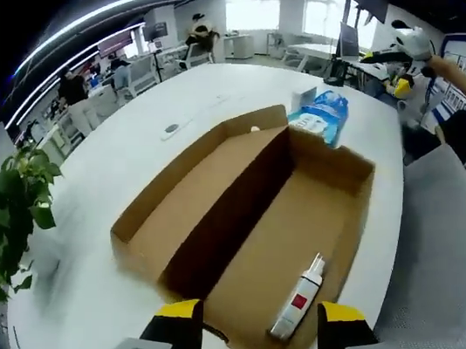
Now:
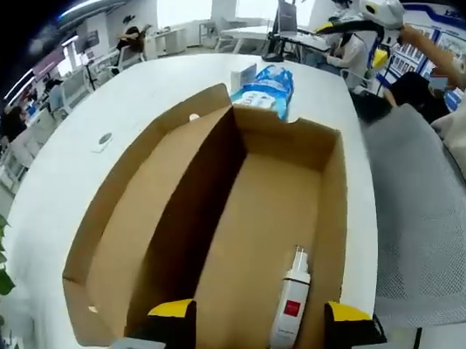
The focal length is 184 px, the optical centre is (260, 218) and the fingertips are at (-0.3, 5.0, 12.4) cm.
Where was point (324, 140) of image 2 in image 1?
[359, 170]
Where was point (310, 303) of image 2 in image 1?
[315, 301]
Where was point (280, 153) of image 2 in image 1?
[322, 174]
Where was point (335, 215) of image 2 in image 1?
[353, 235]
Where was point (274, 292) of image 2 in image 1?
[288, 287]
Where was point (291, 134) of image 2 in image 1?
[333, 159]
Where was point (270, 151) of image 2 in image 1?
[313, 171]
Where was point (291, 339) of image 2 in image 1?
[291, 328]
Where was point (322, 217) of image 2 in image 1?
[344, 234]
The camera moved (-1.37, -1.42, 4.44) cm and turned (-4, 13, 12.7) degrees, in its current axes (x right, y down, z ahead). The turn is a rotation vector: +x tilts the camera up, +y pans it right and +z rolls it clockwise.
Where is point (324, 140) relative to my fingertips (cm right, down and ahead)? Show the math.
Same point in image 1: (359, 170)
Lens distortion: too large to triangulate
Depth ≈ 22.9 cm
Right of the camera ≈ 8.8 cm
Down from the camera ≈ -10.8 cm
From the fingertips = (right, down, depth) − fingertips = (8.8, -10.8, 22.9) − (-0.3, 5.0, 12.4) = (9.1, -15.8, 10.5) cm
Is that point where the fingertips would close? no
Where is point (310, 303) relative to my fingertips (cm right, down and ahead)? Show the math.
Same point in image 1: (315, 301)
Lens distortion: large, but it mostly cancels out here
With the camera's turn undone = (315, 301) rotated by (4, -13, -12.7) degrees = (285, 274)
Parallax in y = 274 − 303 = -29 px
Pixels from centre = 274 − 218 = 56 px
Depth = (focal length × move down − pixels from centre × move ahead) / parallax = (184 × (-1.42) − 56 × 4.44) / (-29) = (-261.28 − 248.64) / (-29) = -509.92 / (-29) = 17.6 cm
Right of the camera ≈ 5.2 cm
Down from the camera ≈ 9.0 cm
From the fingertips = (right, down, depth) − fingertips = (5.2, 9.0, 17.6) − (-0.3, 5.0, 12.4) = (5.5, 4.0, 5.2) cm
Is that point where the fingertips would close? no
